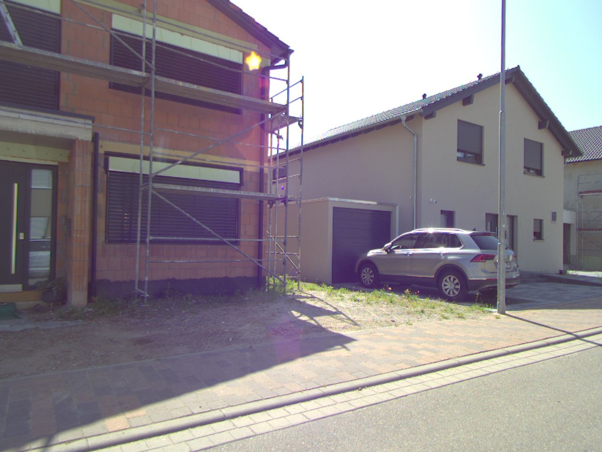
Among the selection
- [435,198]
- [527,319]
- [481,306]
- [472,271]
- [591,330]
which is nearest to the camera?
[591,330]

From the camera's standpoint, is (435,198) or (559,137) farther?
(559,137)

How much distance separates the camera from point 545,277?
14837 millimetres

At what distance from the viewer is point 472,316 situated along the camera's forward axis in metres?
7.42

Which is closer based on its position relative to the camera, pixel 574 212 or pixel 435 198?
pixel 435 198

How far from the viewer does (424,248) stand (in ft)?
33.2

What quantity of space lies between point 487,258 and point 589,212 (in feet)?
63.4

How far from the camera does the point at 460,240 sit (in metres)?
9.72

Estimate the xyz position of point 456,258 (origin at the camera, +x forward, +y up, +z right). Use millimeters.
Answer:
(9580, -712, 3802)

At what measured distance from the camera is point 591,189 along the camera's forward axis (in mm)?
23159

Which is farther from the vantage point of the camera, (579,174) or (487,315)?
(579,174)

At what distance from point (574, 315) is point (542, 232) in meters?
11.8

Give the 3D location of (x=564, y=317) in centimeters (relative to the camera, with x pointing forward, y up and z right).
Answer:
(753, -158, 492)

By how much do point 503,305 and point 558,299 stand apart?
183cm

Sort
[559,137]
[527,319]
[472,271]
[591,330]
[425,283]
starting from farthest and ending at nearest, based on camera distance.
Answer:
[559,137], [425,283], [472,271], [527,319], [591,330]

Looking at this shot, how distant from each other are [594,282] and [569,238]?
41.3ft

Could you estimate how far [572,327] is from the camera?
6.71 meters

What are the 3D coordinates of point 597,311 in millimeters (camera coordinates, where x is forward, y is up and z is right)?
(8334, -1632, 6100)

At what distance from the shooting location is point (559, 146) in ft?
62.1

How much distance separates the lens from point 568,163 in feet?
81.9

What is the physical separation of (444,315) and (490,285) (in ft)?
8.49

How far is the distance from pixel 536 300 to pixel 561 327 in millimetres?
2889

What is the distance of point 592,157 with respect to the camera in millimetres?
23965
